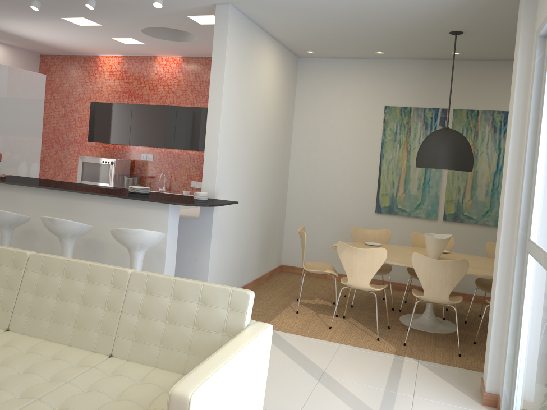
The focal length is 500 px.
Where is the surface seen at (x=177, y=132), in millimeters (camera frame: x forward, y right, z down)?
(7559, -1472, -1111)

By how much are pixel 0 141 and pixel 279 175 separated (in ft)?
11.6

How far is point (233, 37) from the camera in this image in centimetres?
505

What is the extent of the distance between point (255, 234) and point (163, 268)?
191 cm

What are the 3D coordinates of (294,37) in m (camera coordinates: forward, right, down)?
(6.08, 0.27, -2.09)

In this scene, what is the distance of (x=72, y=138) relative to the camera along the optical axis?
8.64 metres

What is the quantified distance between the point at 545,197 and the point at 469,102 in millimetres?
3881

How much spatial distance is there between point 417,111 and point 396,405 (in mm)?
4248

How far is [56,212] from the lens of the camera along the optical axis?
16.2 feet

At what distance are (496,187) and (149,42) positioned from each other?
5.18 m

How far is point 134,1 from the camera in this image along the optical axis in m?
5.10

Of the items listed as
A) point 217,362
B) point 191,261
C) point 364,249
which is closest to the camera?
point 217,362

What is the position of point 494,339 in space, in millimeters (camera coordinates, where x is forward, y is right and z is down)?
(3690, 1609, 972)

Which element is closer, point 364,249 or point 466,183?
point 364,249

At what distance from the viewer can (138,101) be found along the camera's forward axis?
8.16 meters

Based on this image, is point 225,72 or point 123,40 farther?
point 123,40

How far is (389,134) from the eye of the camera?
22.5ft

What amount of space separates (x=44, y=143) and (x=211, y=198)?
5.23m

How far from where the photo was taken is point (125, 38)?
6.97 meters

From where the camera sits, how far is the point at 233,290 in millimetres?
2814

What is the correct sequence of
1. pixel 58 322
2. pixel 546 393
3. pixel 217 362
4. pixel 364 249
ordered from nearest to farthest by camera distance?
1. pixel 217 362
2. pixel 546 393
3. pixel 58 322
4. pixel 364 249

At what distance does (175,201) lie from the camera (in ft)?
14.7

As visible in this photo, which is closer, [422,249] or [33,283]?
[33,283]
